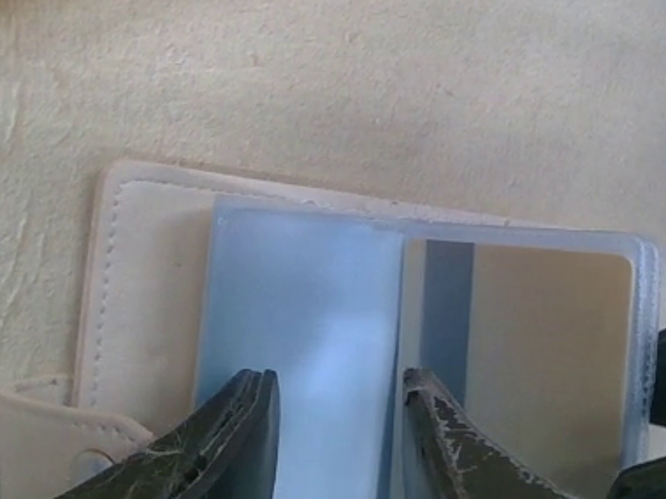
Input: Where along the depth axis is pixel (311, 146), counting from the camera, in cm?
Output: 16.8
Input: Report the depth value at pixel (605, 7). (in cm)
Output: 20.6
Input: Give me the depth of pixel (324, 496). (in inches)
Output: 6.7
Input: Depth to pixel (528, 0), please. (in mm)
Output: 193
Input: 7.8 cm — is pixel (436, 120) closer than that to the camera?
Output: No
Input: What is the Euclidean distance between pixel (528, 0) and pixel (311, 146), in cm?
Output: 7.3
